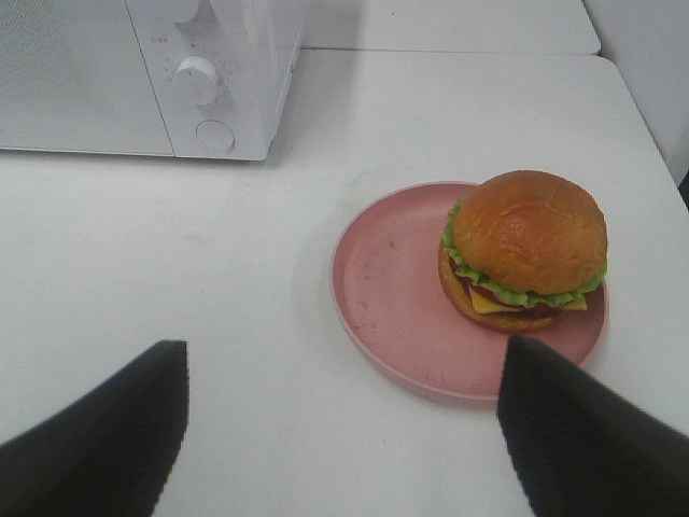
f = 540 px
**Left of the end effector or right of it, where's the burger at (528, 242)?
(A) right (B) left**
A

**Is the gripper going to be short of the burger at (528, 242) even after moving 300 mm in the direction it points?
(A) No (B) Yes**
A

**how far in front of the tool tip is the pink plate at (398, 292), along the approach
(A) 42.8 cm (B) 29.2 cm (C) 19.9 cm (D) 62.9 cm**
B

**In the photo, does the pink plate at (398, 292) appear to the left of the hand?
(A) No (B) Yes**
A

